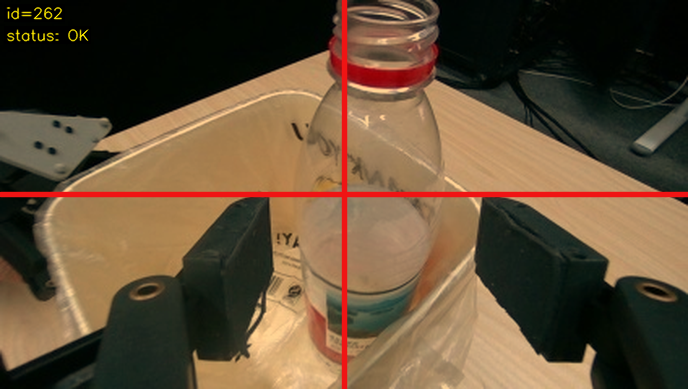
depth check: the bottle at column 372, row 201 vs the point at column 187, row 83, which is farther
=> the point at column 187, row 83
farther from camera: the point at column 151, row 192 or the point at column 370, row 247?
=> the point at column 151, row 192
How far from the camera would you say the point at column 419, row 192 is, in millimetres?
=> 129 mm
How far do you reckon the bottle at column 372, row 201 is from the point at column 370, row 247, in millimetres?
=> 20 mm
